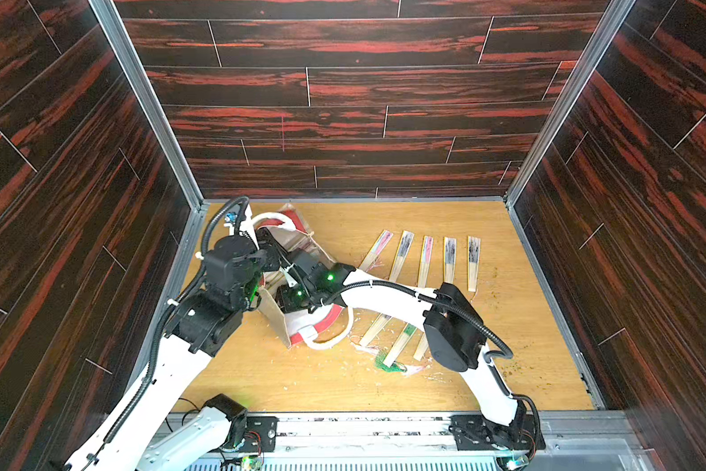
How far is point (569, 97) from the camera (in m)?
0.924
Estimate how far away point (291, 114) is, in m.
0.963
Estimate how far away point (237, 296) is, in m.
0.516
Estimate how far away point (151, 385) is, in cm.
42.3
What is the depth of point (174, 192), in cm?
112.2
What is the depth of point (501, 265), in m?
1.043
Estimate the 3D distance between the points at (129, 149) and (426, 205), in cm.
97.0
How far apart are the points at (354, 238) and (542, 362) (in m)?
0.632
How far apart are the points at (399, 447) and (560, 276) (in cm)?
68.3
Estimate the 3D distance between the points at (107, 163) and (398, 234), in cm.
84.1
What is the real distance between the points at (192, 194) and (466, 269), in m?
0.986
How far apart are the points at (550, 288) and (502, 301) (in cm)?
20.8
